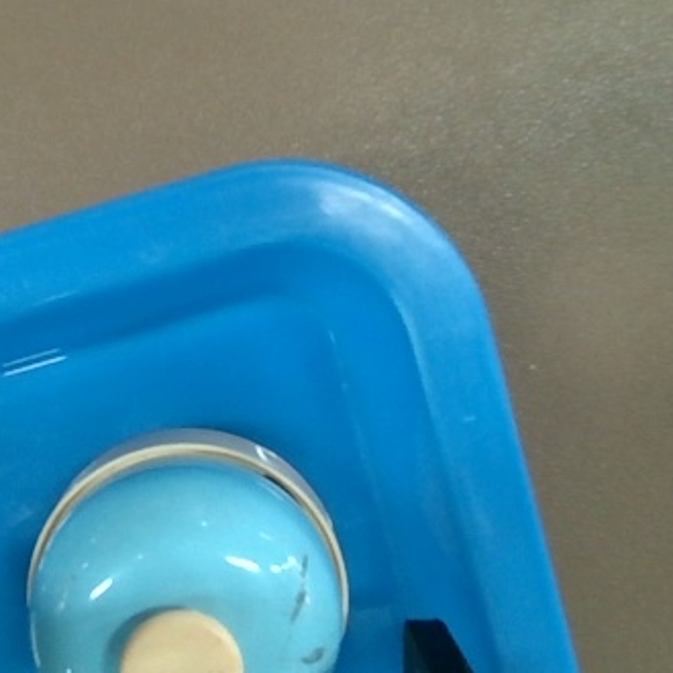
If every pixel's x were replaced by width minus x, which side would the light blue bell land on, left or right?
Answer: right
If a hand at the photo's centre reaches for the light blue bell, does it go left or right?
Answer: left
